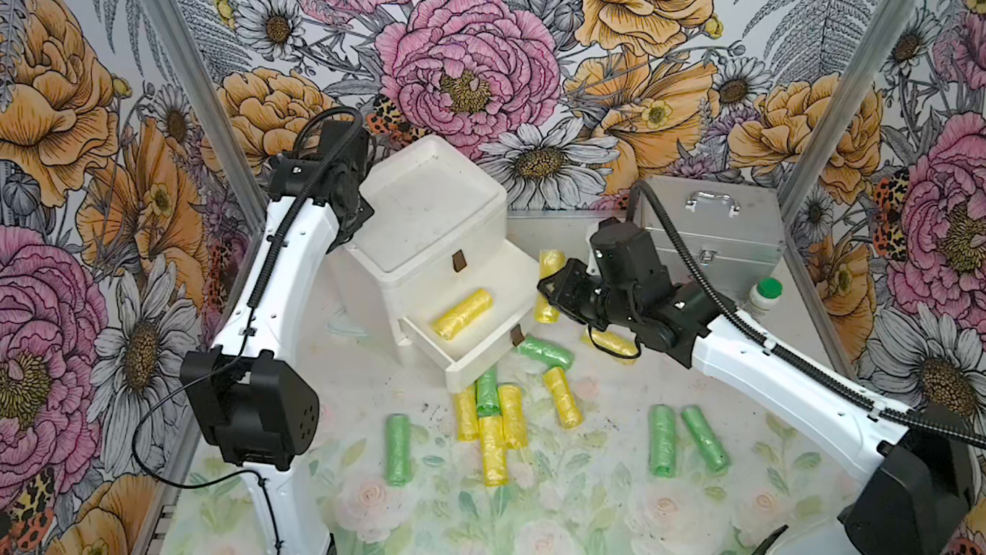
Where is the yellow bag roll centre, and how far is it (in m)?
(513, 401), 0.928 m
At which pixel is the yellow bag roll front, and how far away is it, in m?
(494, 427), 0.897 m
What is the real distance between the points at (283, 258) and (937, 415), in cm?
59.1
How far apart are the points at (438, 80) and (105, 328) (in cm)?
67.1
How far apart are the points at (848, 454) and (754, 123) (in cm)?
80.8
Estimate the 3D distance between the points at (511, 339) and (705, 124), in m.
0.600
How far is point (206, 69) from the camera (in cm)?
99.8
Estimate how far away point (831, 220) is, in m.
1.113
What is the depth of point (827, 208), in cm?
112.6
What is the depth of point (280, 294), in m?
0.524
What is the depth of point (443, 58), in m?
0.995
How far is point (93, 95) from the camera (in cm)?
76.4
